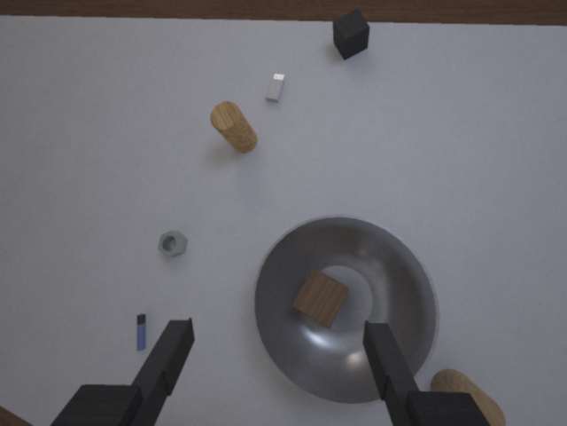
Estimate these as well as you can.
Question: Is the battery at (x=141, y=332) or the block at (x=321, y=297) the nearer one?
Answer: The block

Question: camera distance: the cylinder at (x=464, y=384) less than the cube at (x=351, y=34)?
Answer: Yes

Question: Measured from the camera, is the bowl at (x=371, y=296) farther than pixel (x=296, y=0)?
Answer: No

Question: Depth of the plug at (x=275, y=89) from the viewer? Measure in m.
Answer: Approx. 0.371 m

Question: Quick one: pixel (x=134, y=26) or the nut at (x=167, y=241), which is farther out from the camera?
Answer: Pixel (x=134, y=26)

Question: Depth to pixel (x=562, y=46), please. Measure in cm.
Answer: Approx. 30.7 cm

